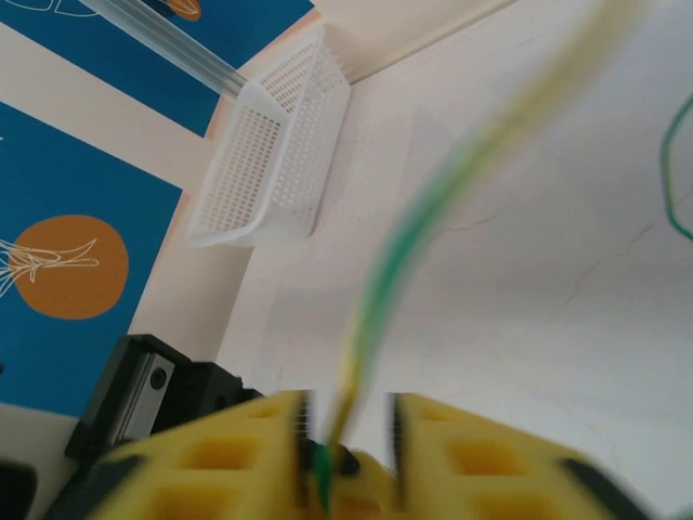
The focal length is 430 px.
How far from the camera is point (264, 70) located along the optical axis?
2.461 feet

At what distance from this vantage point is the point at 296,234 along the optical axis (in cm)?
60.6

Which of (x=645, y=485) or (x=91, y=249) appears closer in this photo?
(x=645, y=485)

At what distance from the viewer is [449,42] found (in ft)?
1.822

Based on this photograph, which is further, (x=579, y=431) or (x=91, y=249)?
(x=91, y=249)

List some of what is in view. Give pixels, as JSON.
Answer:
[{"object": "green-yellow cable", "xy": [434, 206]}]

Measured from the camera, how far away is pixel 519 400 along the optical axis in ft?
1.053

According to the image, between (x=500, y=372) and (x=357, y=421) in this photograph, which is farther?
(x=357, y=421)

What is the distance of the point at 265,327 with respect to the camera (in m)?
0.626

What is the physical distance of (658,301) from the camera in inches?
10.96

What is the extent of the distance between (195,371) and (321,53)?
580 mm

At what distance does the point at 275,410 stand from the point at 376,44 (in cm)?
67.3

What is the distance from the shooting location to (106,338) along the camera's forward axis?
0.666 metres

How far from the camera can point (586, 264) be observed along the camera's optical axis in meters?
0.322

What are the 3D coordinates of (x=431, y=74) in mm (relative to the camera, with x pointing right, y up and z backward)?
(115, 245, -559)

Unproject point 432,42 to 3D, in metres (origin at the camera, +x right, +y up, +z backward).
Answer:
(0.123, 0.302, -0.587)

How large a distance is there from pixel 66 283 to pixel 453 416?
27.89 inches

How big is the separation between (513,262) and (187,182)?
1.979ft
